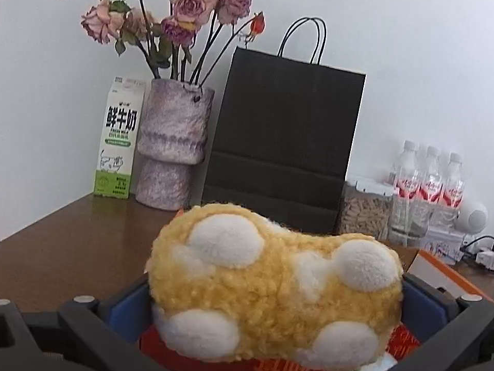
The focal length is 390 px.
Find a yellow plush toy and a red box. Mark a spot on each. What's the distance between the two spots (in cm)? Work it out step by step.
Yellow plush toy: at (274, 291), depth: about 11.5 cm
Red box: at (441, 268), depth: about 44.5 cm
Difference across the image: about 21.8 cm
Depth difference = 44.5 - 11.5 = 33.0 cm
Straight-line distance = sqrt(difference across the image^2 + depth difference^2) = sqrt(21.8^2 + 33.0^2) = 39.6 cm
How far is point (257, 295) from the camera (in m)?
0.11
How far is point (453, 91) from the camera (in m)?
0.82
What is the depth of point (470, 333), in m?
0.08
